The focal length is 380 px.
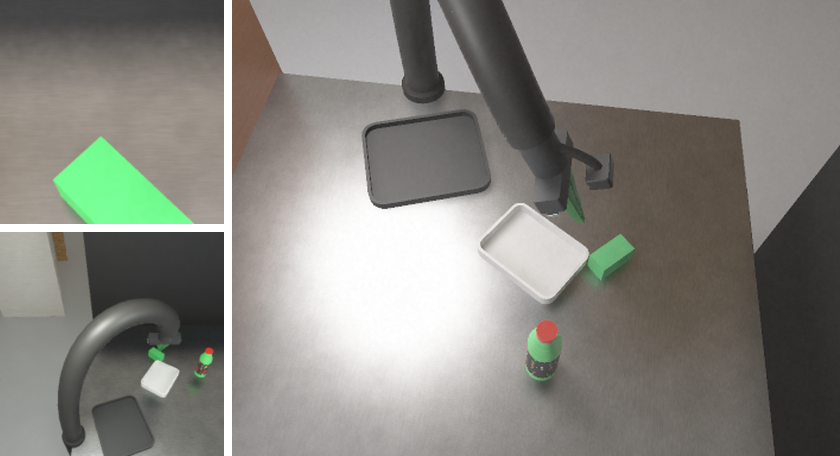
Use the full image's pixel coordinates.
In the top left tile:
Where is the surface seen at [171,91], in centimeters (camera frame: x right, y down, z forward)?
(4.4, -1.5, 28.0)

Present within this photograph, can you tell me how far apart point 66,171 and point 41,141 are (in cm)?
5.7

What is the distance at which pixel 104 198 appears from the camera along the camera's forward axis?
20.6cm

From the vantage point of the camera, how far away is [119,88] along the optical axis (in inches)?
11.09

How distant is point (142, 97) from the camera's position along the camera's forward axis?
0.913ft

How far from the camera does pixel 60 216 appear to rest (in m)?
0.239

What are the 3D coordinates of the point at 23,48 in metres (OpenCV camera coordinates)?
(-0.069, -0.049, 0.297)

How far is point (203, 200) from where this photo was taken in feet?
0.803

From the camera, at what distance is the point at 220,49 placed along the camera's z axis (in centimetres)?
29.7

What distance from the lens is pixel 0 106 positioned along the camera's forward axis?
275 millimetres

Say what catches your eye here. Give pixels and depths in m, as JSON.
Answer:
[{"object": "block", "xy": [122, 207], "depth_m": 0.203}]

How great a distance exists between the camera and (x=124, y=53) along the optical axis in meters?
0.295
